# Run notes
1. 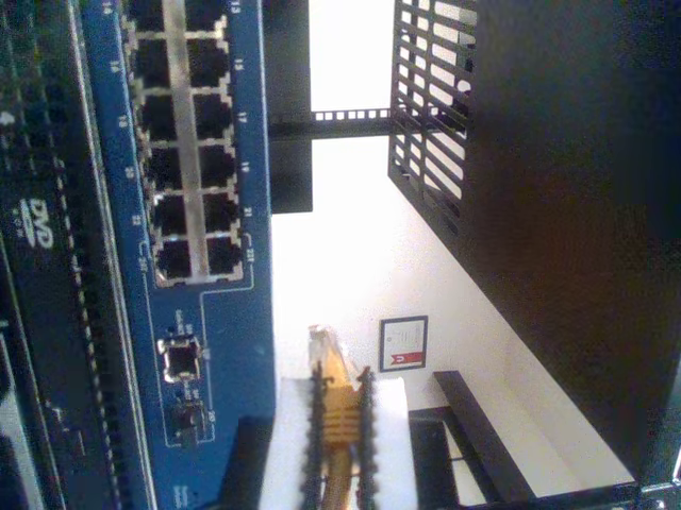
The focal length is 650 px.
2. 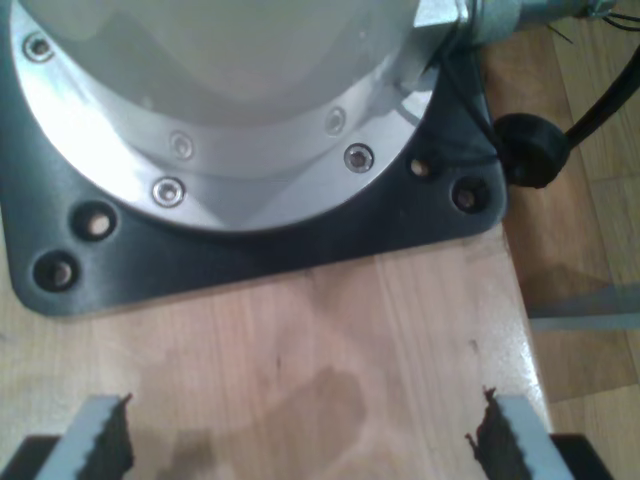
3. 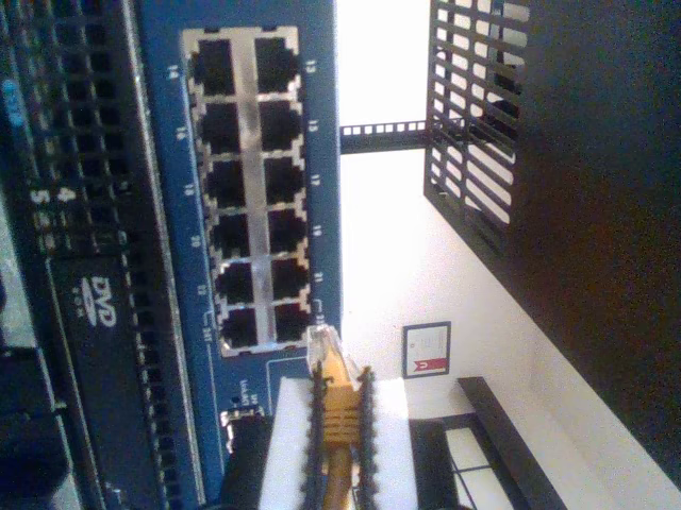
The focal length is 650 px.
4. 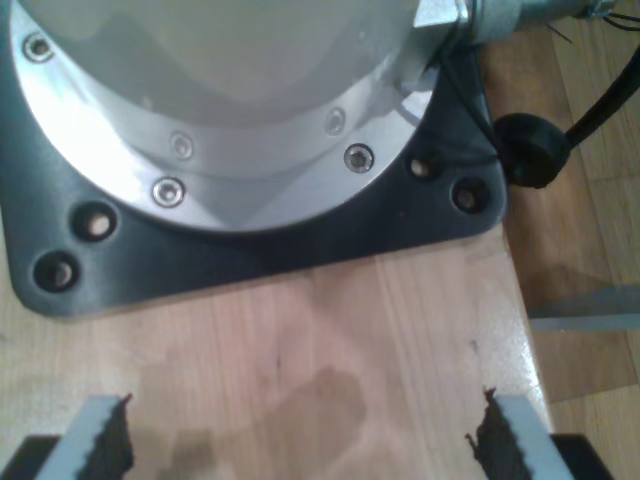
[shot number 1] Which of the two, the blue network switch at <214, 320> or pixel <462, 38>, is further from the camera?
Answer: pixel <462, 38>
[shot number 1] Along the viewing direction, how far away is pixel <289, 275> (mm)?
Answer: 3675
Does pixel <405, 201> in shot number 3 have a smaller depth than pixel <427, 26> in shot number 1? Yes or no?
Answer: no
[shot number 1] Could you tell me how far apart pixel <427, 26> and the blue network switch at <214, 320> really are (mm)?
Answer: 374
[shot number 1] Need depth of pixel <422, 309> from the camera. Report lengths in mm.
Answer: 4295
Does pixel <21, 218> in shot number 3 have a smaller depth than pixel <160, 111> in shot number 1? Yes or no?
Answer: yes
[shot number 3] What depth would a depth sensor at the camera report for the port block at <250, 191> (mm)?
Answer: 162
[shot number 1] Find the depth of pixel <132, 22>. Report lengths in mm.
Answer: 163
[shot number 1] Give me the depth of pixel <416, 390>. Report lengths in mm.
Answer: 4644
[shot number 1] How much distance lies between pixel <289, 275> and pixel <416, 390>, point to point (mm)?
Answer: 1531
